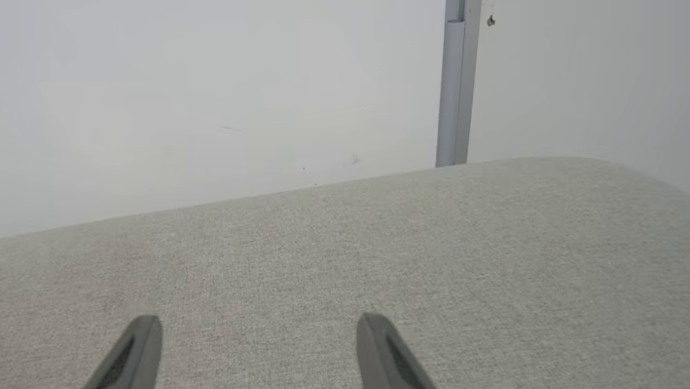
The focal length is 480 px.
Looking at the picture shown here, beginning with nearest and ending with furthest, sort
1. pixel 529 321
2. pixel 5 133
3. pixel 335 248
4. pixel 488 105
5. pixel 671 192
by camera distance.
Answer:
pixel 529 321
pixel 335 248
pixel 671 192
pixel 5 133
pixel 488 105

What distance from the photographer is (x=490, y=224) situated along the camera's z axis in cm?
35.5

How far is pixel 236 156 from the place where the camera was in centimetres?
58.7

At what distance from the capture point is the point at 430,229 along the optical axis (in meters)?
0.35

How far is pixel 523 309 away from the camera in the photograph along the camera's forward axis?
0.884ft

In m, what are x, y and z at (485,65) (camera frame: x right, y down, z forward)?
(0.178, -0.165, 0.698)

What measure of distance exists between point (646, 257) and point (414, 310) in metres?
0.15

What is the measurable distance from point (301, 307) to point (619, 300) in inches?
6.48

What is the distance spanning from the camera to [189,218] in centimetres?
38.0

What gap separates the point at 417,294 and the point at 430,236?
0.221ft

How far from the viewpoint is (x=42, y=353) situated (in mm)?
237

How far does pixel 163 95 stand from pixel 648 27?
63.7 cm

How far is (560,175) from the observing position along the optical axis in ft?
1.47

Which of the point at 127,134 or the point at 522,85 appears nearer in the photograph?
the point at 127,134

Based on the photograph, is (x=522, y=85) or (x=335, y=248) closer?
(x=335, y=248)

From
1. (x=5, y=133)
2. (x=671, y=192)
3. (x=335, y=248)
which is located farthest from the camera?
(x=5, y=133)

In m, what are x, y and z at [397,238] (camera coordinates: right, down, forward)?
(0.035, 0.030, 0.338)

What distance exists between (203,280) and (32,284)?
0.13m

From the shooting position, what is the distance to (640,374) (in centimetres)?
22.9

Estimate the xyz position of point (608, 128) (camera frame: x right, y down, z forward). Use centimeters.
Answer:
(37.3, -9.1, 79.1)

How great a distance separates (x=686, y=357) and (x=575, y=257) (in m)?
0.09

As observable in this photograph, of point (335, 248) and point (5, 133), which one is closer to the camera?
point (335, 248)

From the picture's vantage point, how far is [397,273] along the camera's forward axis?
299mm
